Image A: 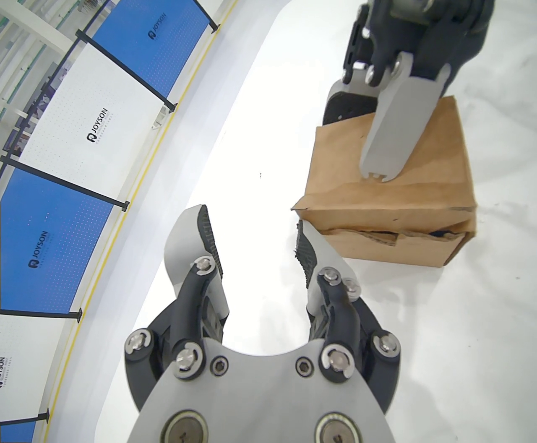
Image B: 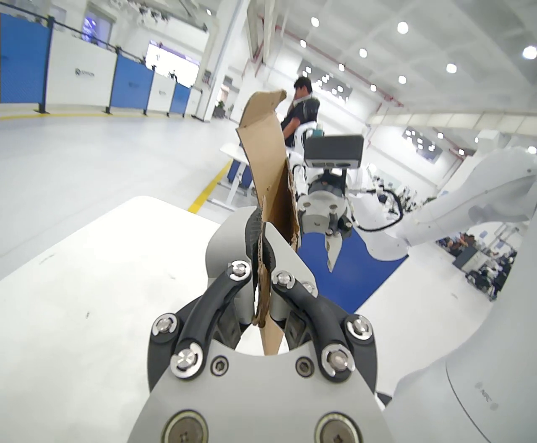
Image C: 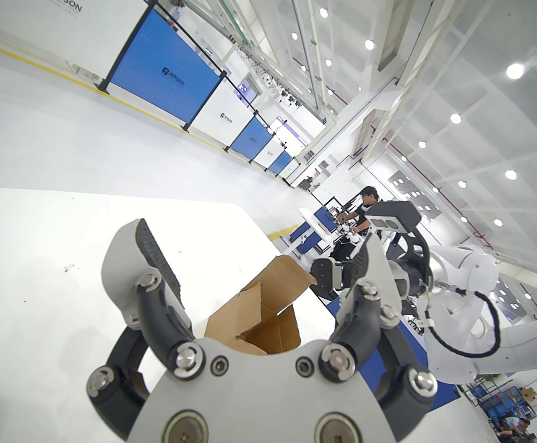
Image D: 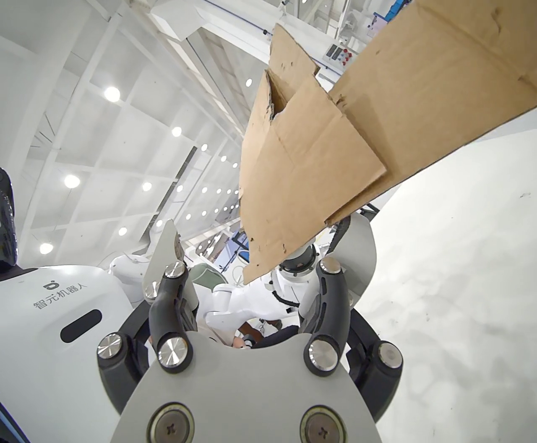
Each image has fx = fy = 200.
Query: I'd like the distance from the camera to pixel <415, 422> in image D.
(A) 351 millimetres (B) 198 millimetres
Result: B
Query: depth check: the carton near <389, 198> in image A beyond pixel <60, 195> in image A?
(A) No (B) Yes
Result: A
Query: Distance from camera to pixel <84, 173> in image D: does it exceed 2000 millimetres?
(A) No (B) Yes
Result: B
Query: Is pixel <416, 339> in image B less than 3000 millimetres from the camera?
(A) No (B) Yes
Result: B
